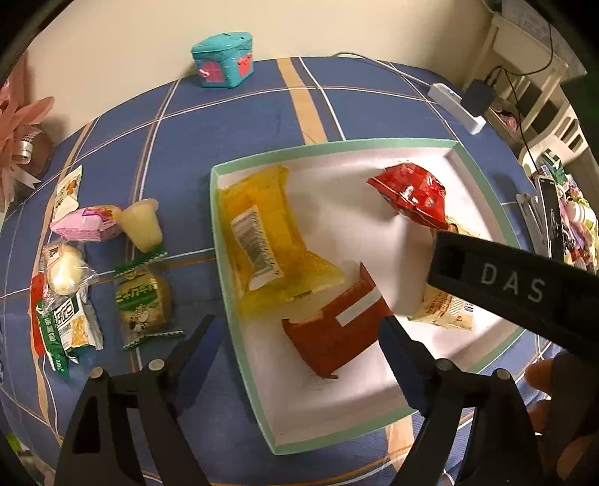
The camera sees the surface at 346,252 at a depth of 0.18 m.
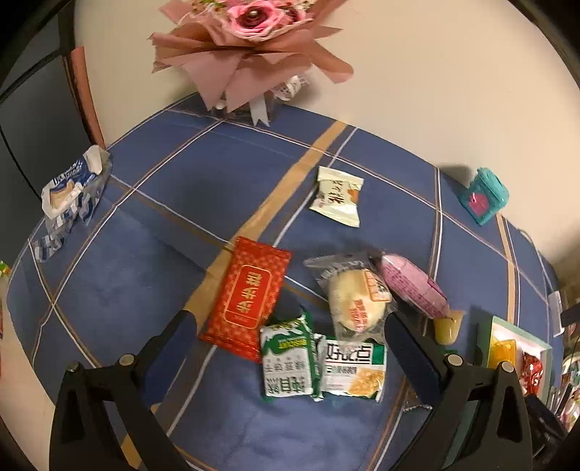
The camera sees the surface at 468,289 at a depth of 0.24 m.
